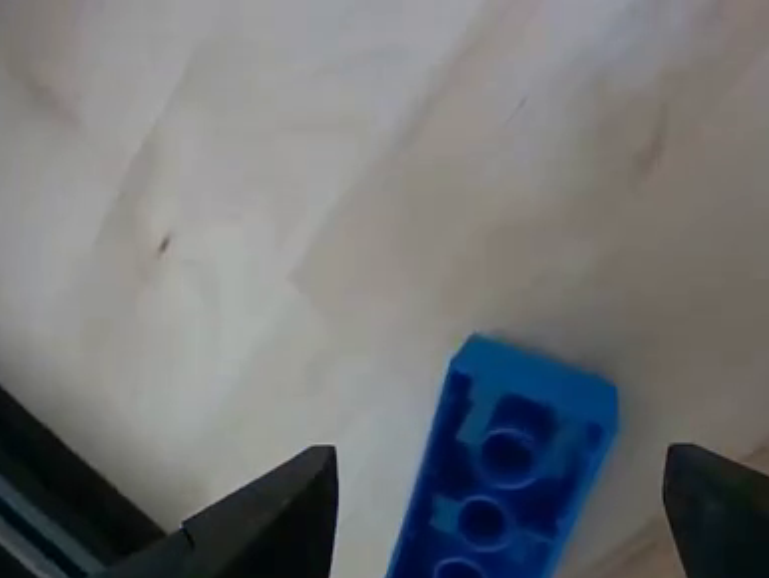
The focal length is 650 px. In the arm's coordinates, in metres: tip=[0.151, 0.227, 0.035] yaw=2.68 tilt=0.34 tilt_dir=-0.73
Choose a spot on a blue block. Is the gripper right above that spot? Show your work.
Blue block: at (524, 419)
Where the gripper would land: (521, 444)
Gap right in the image ~ 0.001 m
Gap up in the image ~ 0.005 m
Image right, in the arm's axes = (cos(yaw), sin(yaw)) = (cos(2.68), sin(2.68)) = (-0.895, 0.445)
Image up, in the arm's axes = (-sin(yaw), cos(yaw)) = (-0.445, -0.895)
Move = gap right * image right + gap up * image up = 0.001 * (-0.895, 0.445) + 0.005 * (-0.445, -0.895) = (-0.003, -0.004) m
New position = tip + move = (0.151, 0.227) + (-0.003, -0.004) = (0.148, 0.223) m
Distance to move = sqrt((-0.003)**2 + (-0.004)**2) = 0.005 m
Lined up (within 0.02 m)? 0.005 < 0.02, so yes
